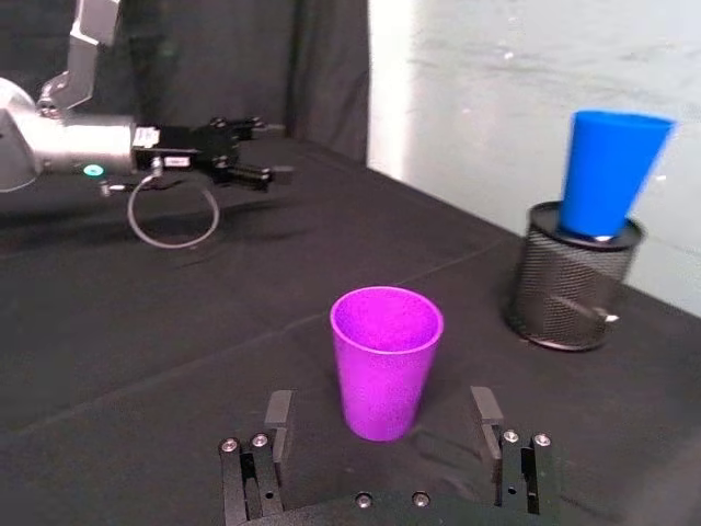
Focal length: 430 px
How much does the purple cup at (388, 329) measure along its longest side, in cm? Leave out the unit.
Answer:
9.4
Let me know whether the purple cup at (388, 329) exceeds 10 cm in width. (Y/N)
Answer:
N
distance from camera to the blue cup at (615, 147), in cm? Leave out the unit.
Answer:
28.5
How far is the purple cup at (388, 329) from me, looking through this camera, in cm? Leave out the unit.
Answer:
29.5
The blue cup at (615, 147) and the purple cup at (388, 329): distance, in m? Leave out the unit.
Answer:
0.194
